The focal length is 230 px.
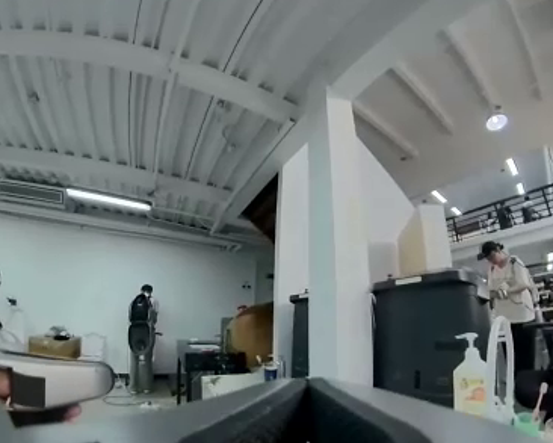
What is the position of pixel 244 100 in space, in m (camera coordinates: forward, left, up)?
(1.799, 0.273, 0.978)

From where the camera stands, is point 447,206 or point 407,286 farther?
point 447,206

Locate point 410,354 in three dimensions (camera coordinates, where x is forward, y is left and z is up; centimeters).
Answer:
(80.6, -60.4, -59.1)

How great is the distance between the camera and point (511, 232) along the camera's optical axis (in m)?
3.733

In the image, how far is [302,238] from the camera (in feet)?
7.157

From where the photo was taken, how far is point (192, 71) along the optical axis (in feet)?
5.259

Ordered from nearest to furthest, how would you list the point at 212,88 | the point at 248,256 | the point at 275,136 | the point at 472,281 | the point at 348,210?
the point at 472,281, the point at 348,210, the point at 212,88, the point at 275,136, the point at 248,256

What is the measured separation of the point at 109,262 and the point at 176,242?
1.270m

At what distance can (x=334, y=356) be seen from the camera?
847 mm

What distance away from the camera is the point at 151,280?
12.593ft

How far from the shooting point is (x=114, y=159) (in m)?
2.778

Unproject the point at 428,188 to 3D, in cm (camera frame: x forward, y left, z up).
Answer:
(578.4, -431.9, 111.0)

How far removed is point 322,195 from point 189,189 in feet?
8.170

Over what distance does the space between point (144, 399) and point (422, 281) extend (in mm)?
3485

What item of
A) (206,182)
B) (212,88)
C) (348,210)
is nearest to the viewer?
(348,210)

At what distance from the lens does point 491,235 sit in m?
4.141

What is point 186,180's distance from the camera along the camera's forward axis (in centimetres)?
317.7

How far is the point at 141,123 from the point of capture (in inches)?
89.65

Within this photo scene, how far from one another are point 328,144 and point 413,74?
498.1 cm

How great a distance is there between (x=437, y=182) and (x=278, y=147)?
5593mm

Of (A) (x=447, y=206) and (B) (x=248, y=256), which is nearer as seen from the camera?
(B) (x=248, y=256)

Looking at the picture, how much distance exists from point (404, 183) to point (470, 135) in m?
2.422

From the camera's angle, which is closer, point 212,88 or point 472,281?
point 472,281
